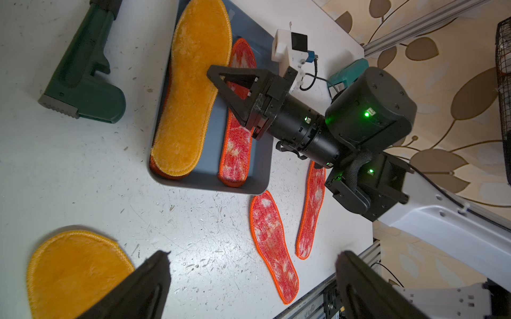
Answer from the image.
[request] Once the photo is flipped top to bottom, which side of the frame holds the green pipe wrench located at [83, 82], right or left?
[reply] Left
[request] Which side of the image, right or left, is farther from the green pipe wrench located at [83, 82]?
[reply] Right
